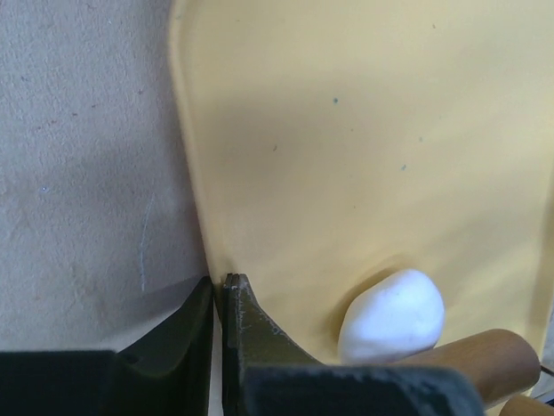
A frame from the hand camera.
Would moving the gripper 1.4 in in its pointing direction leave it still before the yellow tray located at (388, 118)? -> yes
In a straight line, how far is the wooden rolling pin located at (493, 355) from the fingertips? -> approx 4.5 in
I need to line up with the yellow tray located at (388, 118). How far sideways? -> From here, 2.7 in to the right.
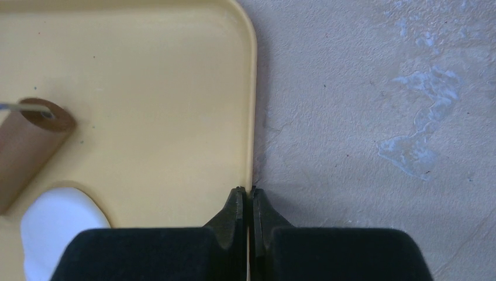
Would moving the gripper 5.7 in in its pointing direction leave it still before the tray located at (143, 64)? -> no
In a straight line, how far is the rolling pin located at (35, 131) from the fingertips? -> approx 5.2 in
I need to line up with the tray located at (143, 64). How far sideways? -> From here, 2.6 in to the left.
